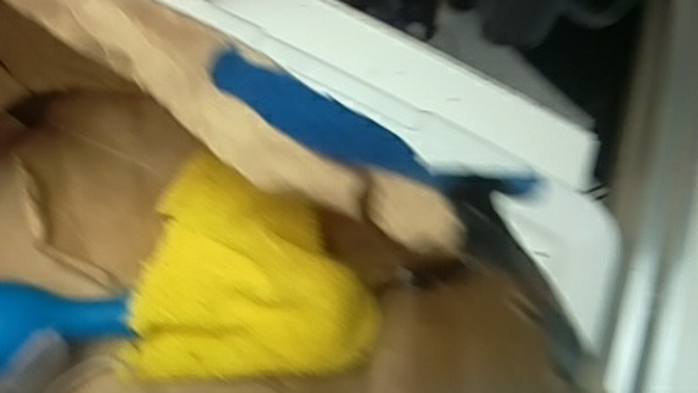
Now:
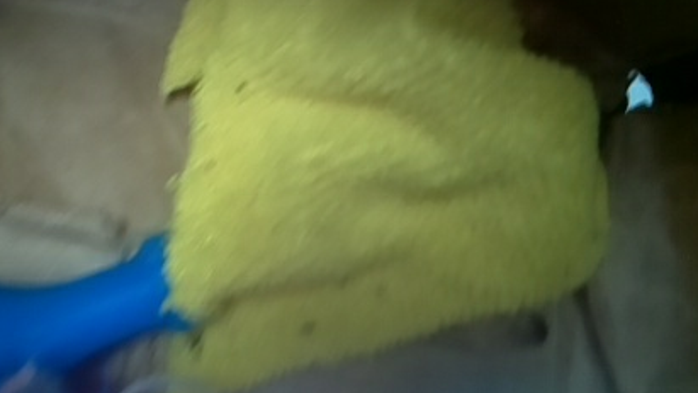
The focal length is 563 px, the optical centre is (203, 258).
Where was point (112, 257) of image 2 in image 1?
[106, 292]
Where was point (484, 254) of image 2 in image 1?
[285, 338]
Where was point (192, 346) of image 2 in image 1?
[135, 348]
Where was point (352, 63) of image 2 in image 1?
[238, 235]
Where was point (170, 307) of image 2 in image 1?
[128, 325]
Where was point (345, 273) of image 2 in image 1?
[217, 330]
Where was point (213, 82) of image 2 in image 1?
[177, 222]
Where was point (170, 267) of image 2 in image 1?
[132, 305]
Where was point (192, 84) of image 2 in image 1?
[168, 216]
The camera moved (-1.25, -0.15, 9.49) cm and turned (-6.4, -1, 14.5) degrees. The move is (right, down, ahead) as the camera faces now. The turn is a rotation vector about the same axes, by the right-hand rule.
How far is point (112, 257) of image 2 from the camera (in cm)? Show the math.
Match in image 1: (106, 292)
Lens distortion: small
Corrected for the turn = (106, 292) rotated by (6.4, 1, -14.5) degrees = (120, 252)
Shift in x = 120 - 112 = 8 px, too small to triangulate
Estimated depth ≈ 11.0 cm
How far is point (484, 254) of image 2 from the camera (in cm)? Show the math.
Match in image 1: (285, 338)
Lens distortion: small
Corrected for the turn = (285, 338) rotated by (6.4, 1, -14.5) degrees = (304, 251)
Shift in x = 304 - 484 = -180 px
Pixels from centre = 304 - 203 = 101 px
Depth = (focal length * move right - pixels from centre * move ahead) / shift = (563 * (-1.25) - 101 * 9.49) / (-180) = (-703.75 - 958.49) / (-180) = -1662.24 / (-180) = 9.2 cm
